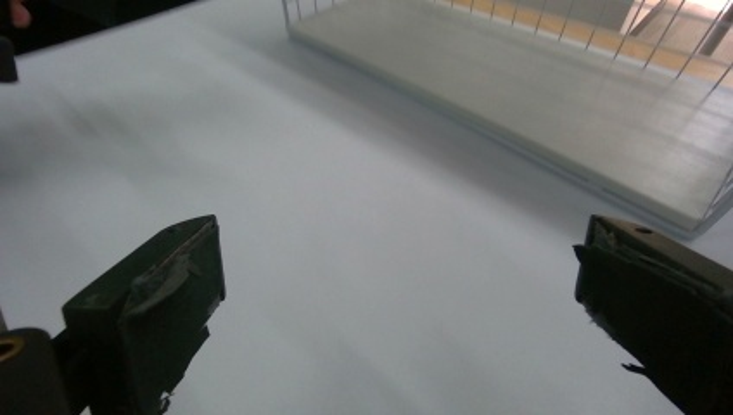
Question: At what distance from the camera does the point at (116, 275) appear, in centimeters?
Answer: About 6.4 cm.

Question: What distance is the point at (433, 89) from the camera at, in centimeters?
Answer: About 30.9 cm.

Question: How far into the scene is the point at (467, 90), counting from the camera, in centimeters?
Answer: About 30.6 cm.

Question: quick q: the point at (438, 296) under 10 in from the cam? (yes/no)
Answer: Yes.

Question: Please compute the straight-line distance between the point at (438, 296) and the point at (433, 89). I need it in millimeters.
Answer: About 180 mm.

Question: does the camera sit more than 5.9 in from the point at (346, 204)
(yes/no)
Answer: Yes.

